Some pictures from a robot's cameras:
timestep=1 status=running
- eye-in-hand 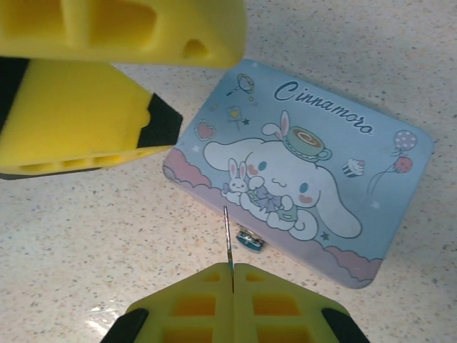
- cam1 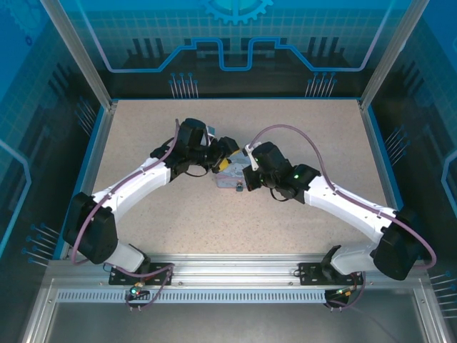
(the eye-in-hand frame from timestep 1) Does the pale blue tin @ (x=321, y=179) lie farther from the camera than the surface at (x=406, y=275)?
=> No.
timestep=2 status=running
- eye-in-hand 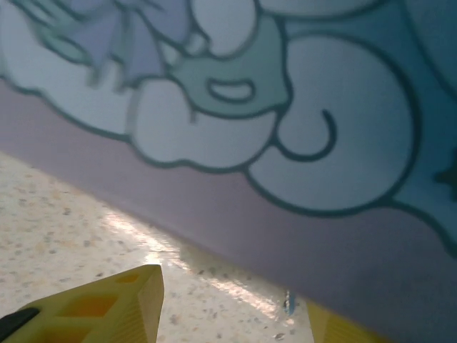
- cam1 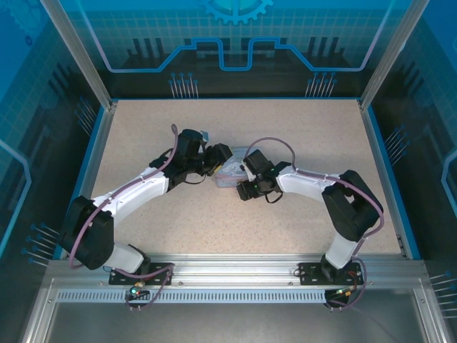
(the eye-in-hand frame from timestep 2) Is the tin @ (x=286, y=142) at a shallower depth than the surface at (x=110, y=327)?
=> Yes.
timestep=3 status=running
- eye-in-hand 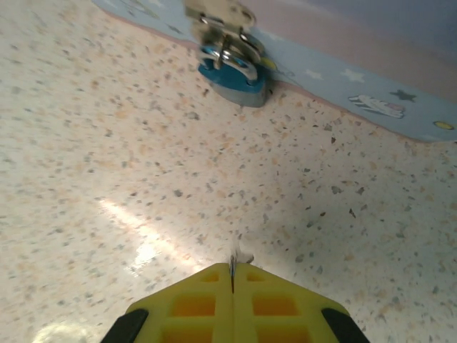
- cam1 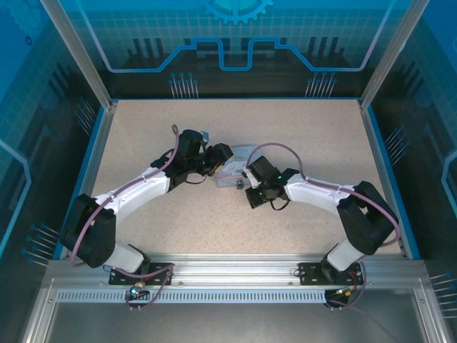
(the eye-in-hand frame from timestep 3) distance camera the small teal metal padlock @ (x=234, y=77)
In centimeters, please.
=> 9.6 cm.
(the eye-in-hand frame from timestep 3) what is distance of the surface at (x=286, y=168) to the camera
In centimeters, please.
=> 12.3 cm.
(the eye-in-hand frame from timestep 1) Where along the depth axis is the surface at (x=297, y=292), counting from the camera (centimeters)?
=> 7.1 cm.
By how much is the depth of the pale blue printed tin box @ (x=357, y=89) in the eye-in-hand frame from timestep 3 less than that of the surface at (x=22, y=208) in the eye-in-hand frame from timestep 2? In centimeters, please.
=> 5.2 cm.
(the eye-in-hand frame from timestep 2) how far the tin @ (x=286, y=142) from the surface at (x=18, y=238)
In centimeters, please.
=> 15.2 cm.
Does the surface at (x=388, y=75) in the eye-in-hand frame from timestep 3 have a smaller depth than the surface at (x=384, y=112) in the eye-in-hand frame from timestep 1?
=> Yes.
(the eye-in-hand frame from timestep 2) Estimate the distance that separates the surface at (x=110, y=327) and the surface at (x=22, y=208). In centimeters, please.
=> 10.6 cm.
